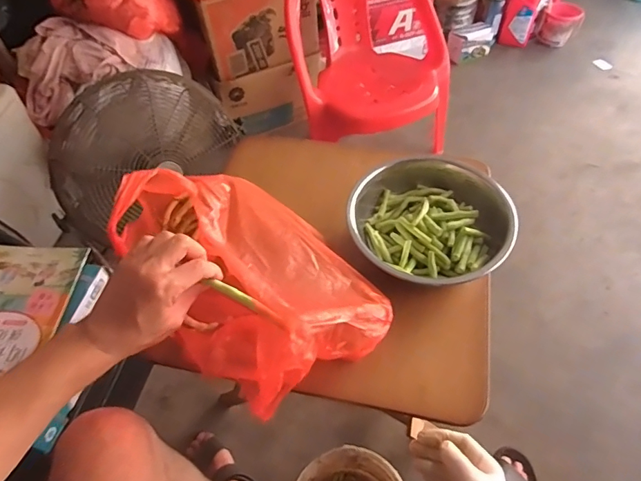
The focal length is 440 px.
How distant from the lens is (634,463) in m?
0.914

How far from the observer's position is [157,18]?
4.047 ft

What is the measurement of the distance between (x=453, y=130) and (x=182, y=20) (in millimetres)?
975

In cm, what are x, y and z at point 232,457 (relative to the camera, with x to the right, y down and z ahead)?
(-18.3, 45.1, 92.7)

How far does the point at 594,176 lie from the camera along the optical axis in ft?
4.810

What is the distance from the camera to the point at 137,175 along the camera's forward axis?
53.2 cm

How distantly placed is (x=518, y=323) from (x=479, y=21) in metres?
1.434

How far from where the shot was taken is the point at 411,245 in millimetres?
666

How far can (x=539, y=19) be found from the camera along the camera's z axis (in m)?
2.007

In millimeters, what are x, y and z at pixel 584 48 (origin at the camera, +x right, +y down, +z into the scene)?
(1256, -913, 2068)

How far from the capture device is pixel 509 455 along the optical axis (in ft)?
2.988

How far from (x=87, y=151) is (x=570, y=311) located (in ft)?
4.307

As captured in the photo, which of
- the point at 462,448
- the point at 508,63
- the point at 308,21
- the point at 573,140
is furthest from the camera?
the point at 508,63

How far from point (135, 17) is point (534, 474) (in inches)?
57.77

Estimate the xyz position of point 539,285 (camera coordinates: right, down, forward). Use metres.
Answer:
(0.604, 0.123, 1.206)

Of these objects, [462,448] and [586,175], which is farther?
[586,175]

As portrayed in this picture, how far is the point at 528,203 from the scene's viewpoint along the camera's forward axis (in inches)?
53.49

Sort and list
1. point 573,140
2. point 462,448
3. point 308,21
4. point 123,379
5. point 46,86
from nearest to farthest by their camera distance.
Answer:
1. point 462,448
2. point 123,379
3. point 46,86
4. point 308,21
5. point 573,140

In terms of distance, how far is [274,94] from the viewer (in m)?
1.556

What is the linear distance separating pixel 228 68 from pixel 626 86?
1582 millimetres

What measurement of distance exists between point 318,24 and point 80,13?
0.686 meters

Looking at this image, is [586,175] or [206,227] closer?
[206,227]

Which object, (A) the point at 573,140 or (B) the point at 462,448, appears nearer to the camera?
(B) the point at 462,448
